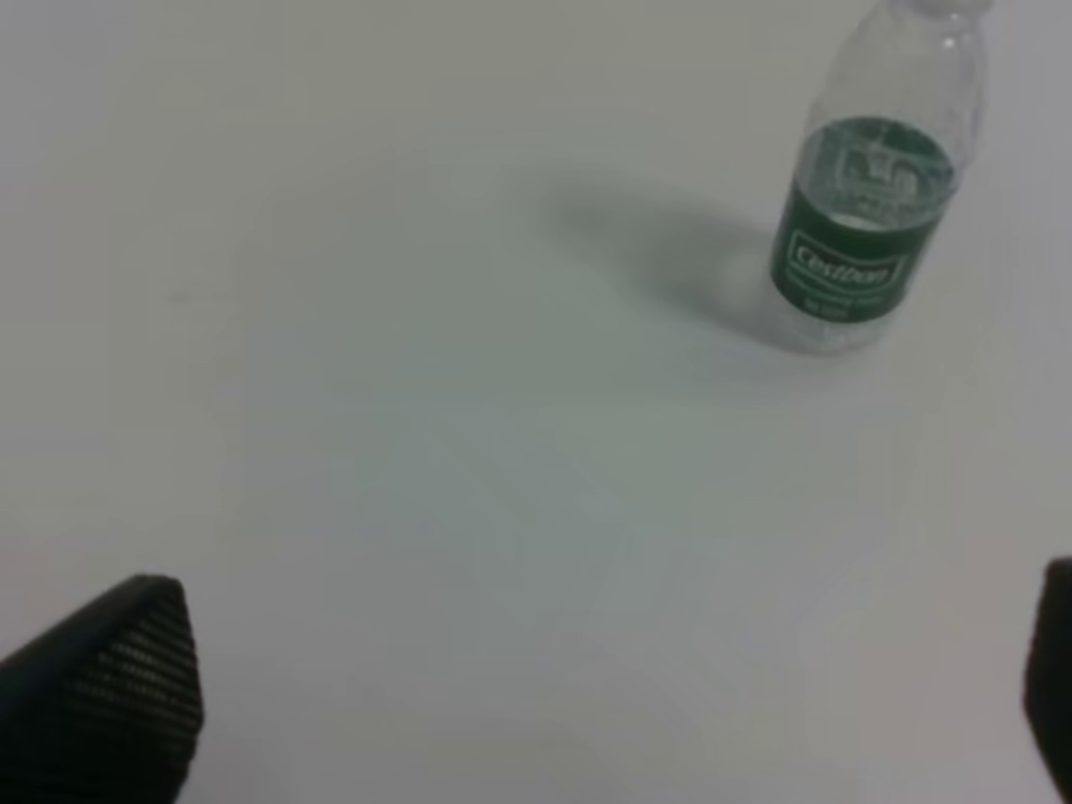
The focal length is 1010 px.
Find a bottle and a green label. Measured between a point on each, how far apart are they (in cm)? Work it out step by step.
Bottle: at (891, 134), depth ≈ 34.0 cm
Green label: at (880, 176), depth ≈ 34.9 cm
Gap in the image plane ≈ 1.2 cm
Depth gap = 34.9 − 34.0 = 0.9 cm
Total distance = √(gap in the image plane² + depth gap²) = √(1.2² + 0.9²) = 1.5 cm
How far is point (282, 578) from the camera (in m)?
0.360
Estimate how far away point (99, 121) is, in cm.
50.9
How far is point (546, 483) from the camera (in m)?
0.386
